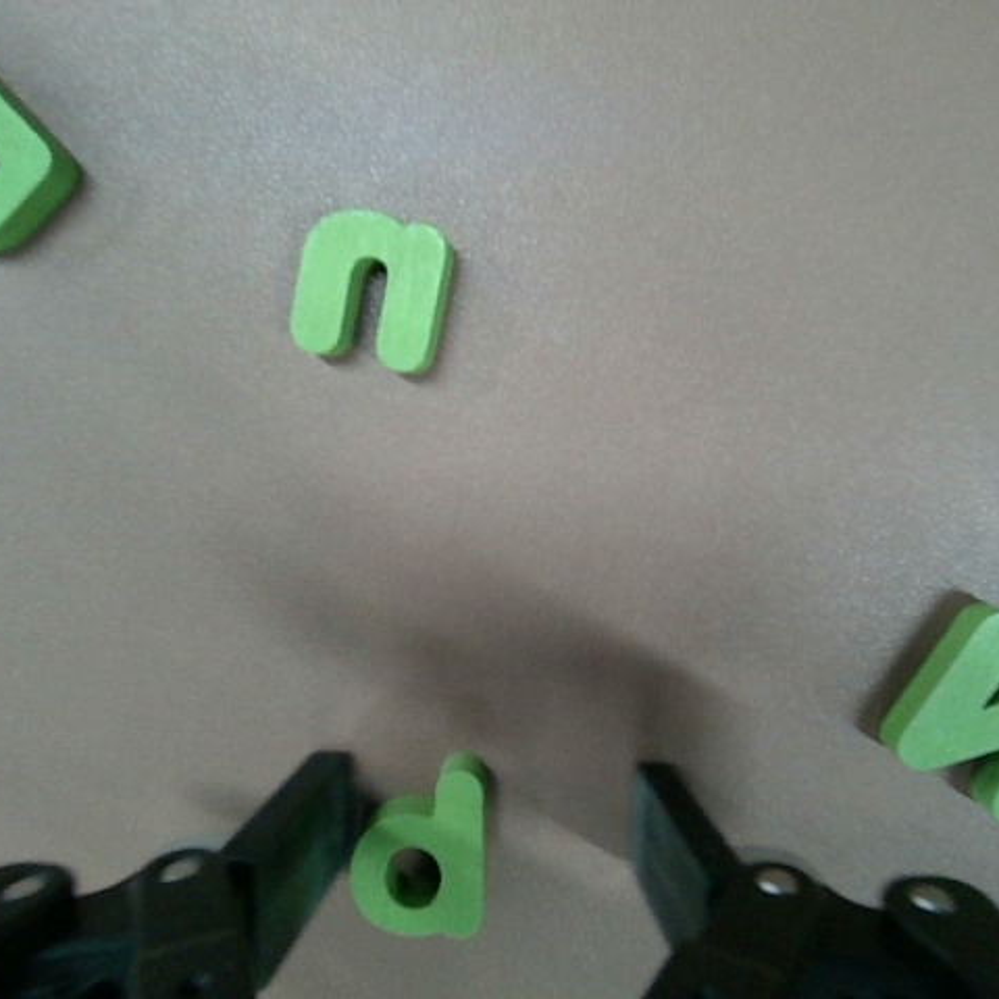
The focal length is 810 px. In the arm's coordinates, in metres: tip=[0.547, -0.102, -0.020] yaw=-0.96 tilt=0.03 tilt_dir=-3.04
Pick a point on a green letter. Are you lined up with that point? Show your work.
Green letter: at (354, 240)
Spot straight below the gripper: (492, 812)
Error right in the picture ≈ -0.017 m
Error up in the picture ≈ 0.110 m
Picture right, in the arm's axes = (cos(yaw), sin(yaw)) = (cos(-0.96), sin(-0.96)) = (0.574, -0.819)
Picture up, in the arm's axes = (-sin(yaw), cos(yaw)) = (0.819, 0.574)
Move = error right · picture right + error up · picture up = -0.017 · (0.574, -0.819) + 0.110 · (0.819, 0.574) = (0.080, 0.077) m
Target = tip + move = (0.547, -0.102) + (0.080, 0.077) = (0.627, -0.025) m
Length of the move = √(0.080² + 0.077²) = 0.111 m
Lined up (within 0.02 m)? 0.111 ≥ 0.02, so no
